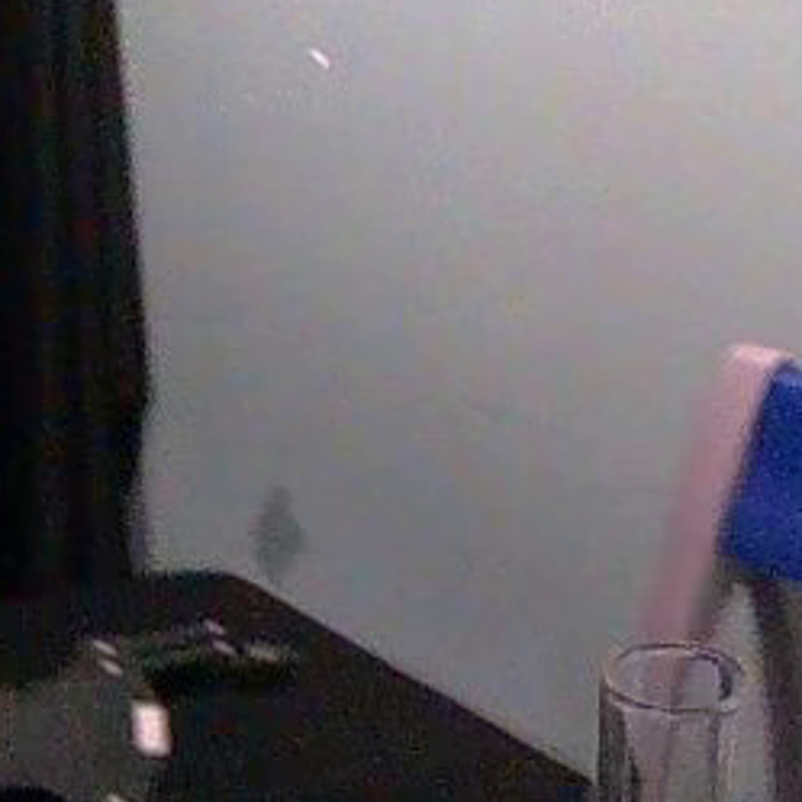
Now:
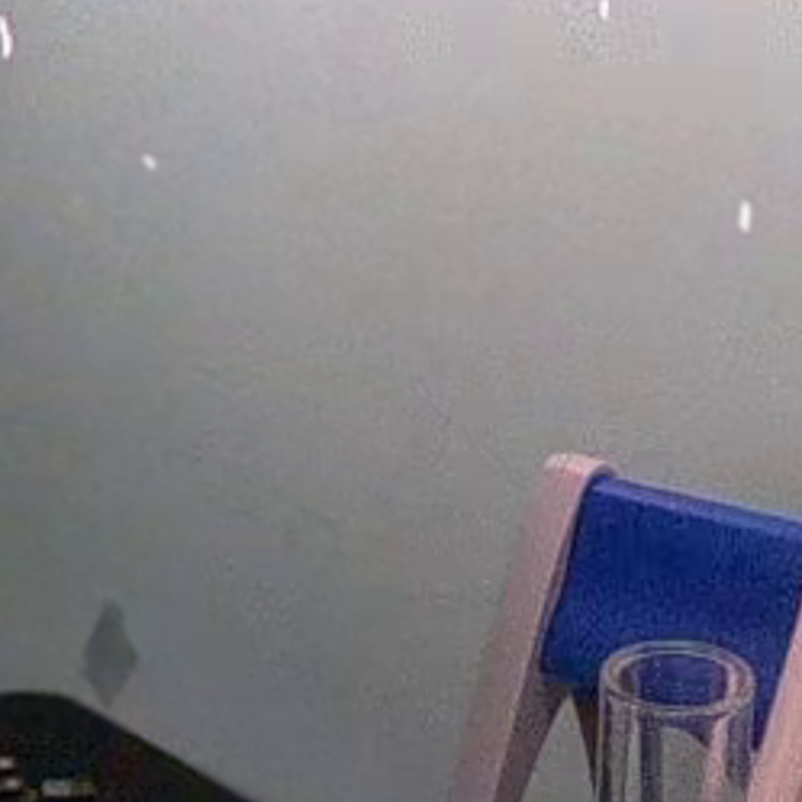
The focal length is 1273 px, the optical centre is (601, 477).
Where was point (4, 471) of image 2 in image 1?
[177, 361]
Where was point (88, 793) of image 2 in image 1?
[290, 658]
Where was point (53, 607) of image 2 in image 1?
[224, 491]
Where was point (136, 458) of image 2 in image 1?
[305, 350]
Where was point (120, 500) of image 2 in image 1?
[290, 390]
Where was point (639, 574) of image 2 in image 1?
out of view
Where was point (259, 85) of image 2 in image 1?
out of view
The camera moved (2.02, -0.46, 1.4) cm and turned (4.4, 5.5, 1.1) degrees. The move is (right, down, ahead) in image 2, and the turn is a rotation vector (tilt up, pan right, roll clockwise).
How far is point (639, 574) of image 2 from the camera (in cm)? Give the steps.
In image 1: out of view, so can't triangulate
Depth by eye ≈ 41.4 cm
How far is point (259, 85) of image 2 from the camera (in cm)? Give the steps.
In image 1: out of view, so can't triangulate
Depth by eye ≈ 69.7 cm
